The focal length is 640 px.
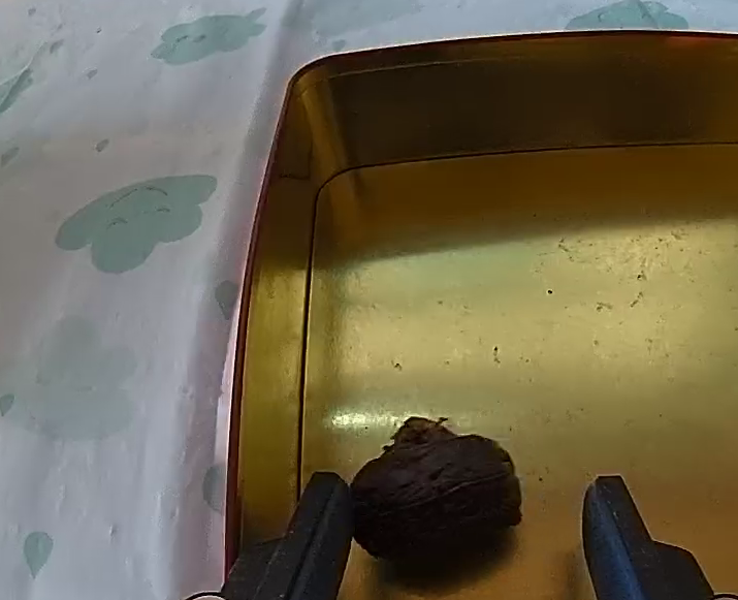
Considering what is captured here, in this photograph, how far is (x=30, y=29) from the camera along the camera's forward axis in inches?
14.46

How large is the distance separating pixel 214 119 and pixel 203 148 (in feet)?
0.06

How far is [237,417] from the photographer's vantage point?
0.12 metres

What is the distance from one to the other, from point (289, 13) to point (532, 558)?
272 mm

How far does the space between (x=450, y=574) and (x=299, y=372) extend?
6.9cm

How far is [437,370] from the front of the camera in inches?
6.81

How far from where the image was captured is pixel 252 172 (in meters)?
0.23

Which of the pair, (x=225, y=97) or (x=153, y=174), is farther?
(x=225, y=97)

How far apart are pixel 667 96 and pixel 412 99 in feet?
0.28

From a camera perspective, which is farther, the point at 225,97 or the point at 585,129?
the point at 225,97

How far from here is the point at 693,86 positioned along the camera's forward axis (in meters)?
0.18

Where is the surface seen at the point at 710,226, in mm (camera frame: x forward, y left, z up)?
(184, -110, 25)

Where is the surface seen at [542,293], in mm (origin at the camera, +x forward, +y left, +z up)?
(181, -51, 2)

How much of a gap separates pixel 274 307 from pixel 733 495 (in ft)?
0.41

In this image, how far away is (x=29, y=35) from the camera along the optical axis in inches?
14.26

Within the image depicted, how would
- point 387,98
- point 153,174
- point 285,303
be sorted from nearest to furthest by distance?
point 285,303
point 387,98
point 153,174

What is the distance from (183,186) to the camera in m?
0.24

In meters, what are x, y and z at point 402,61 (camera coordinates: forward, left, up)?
(0.183, -0.008, 0.072)

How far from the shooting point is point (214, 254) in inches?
8.35

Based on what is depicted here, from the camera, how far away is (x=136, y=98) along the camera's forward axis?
0.921 ft

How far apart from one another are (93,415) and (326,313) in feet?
0.27

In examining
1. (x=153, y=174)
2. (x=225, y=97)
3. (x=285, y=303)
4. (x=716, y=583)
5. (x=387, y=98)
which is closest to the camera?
(x=716, y=583)

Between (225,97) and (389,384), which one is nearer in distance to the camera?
(389,384)
